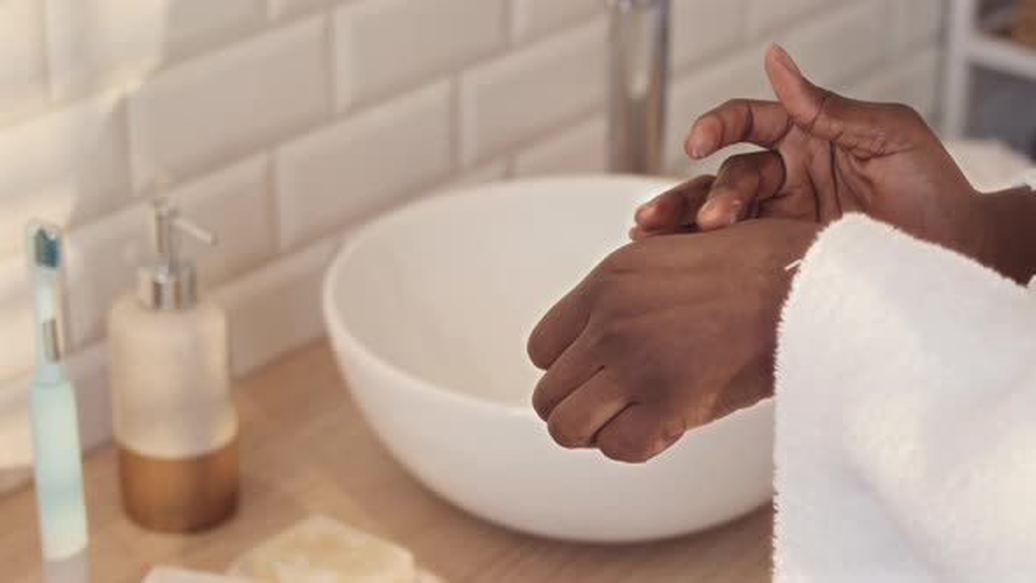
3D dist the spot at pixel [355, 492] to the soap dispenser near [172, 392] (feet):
0.5
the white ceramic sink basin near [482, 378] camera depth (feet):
5.5
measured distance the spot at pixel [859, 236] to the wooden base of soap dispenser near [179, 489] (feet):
1.6
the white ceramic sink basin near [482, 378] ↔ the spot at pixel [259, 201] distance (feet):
0.6
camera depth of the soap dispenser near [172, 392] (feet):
4.9
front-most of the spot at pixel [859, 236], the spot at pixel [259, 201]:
spot at pixel [859, 236]
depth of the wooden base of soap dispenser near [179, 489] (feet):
5.0
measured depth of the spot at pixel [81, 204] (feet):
5.1
